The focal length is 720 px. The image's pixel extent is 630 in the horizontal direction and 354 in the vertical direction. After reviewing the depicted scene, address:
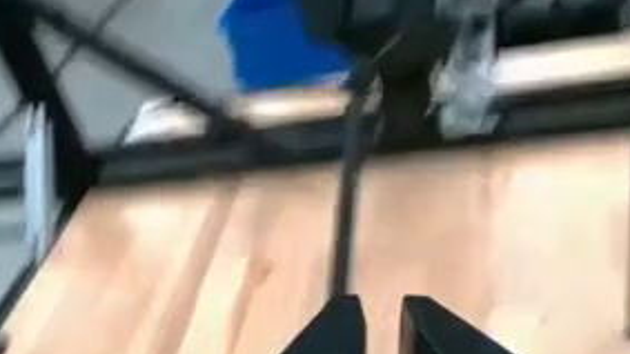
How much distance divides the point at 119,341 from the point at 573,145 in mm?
439

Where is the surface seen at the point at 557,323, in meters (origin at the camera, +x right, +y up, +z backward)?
(0.168, -0.102, -0.497)

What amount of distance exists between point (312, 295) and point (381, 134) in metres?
0.210

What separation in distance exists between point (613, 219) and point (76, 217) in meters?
0.530

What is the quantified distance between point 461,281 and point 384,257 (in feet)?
0.240

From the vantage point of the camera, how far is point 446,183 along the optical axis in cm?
66.4

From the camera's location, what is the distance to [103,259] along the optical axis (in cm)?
68.7

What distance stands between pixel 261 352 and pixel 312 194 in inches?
7.91

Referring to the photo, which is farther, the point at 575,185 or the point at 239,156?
the point at 239,156

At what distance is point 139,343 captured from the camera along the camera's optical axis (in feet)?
1.890

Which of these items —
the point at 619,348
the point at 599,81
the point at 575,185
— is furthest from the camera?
the point at 599,81

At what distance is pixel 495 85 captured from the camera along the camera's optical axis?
753 millimetres

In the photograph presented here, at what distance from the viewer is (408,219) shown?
63.3 cm

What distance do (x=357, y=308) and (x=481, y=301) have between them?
0.450 metres

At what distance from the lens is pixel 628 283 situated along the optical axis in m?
0.511

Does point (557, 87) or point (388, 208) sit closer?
point (388, 208)

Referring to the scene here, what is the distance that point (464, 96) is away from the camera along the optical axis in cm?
72.3

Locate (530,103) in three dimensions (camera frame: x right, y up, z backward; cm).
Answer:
(21.3, 7.2, -71.5)

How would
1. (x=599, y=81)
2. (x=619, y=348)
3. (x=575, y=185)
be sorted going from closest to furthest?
(x=619, y=348) < (x=575, y=185) < (x=599, y=81)

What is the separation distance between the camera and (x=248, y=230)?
671 mm

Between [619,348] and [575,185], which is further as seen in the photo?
[575,185]

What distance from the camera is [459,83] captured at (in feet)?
2.461

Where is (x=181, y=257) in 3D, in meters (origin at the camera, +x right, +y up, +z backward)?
(-0.123, -0.074, -0.661)
